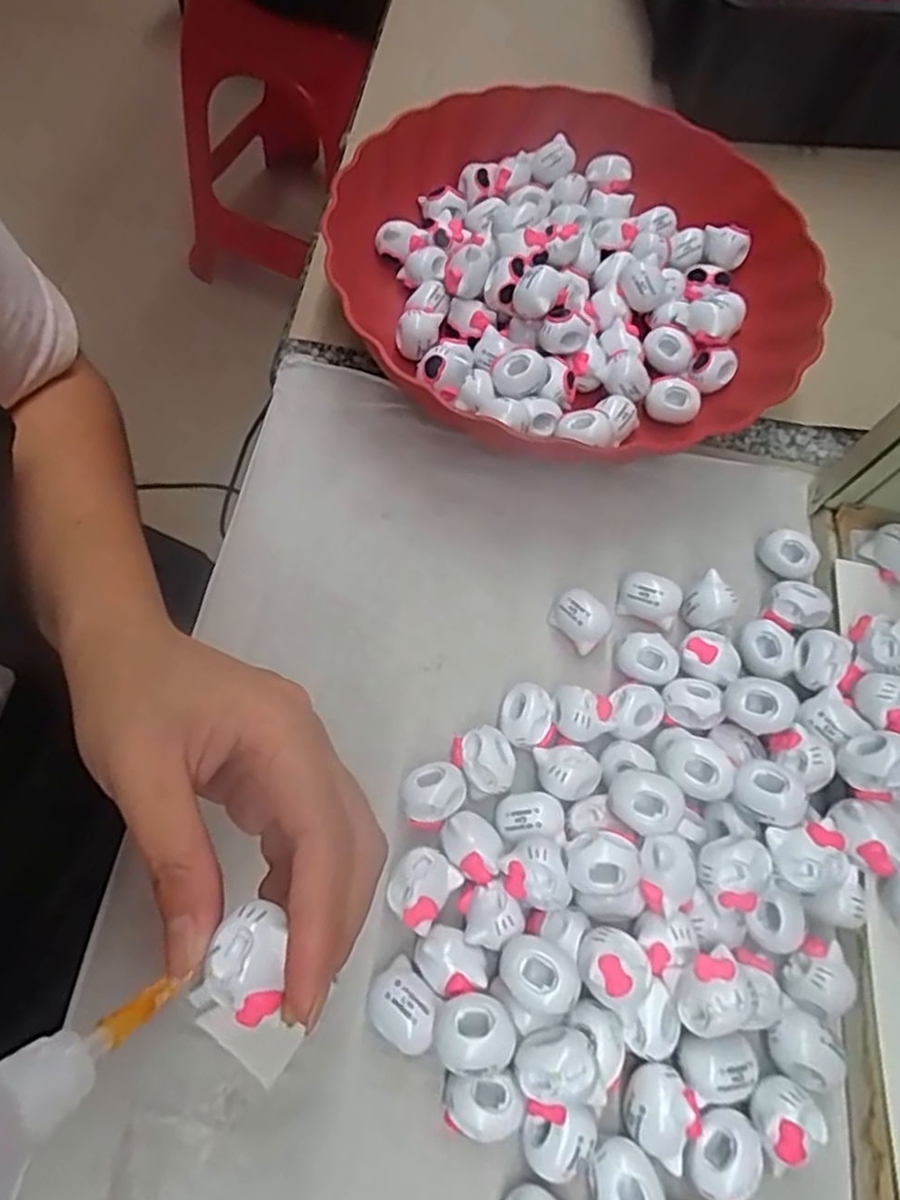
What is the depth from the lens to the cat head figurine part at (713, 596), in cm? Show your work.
Edge pixels: (728, 585), (688, 627)
Physical size across the line of sight ~ 2.5 cm
Apparent size = sqrt((728 - 688)**2 + (627 - 585)**2) = 58 px
Focal length ~ 720 px
Distance = focal length * physical size / apparent size = 720 * 2.5 / 58 = 31.0 cm
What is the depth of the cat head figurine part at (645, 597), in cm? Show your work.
Edge pixels: (619, 587), (680, 609)
Physical size across the line of sight ~ 2.9 cm
Apparent size = sqrt((680 - 619)**2 + (609 - 587)**2) = 65 px
Distance = focal length * physical size / apparent size = 720 * 2.9 / 65 = 32.1 cm
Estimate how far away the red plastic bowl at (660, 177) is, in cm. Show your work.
Edge pixels: (325, 273), (824, 273)
Physical size across the line of sight ~ 26.3 cm
Apparent size = 824 - 325 = 499 px
Distance = focal length * physical size / apparent size = 720 * 26.3 / 499 = 37.9 cm
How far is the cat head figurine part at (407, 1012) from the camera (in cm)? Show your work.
Edge pixels: (377, 975), (430, 1047)
Physical size across the line of sight ~ 3.0 cm
Apparent size = sqrt((430 - 377)**2 + (1047 - 975)**2) = 89 px
Distance = focal length * physical size / apparent size = 720 * 3.0 / 89 = 24.3 cm
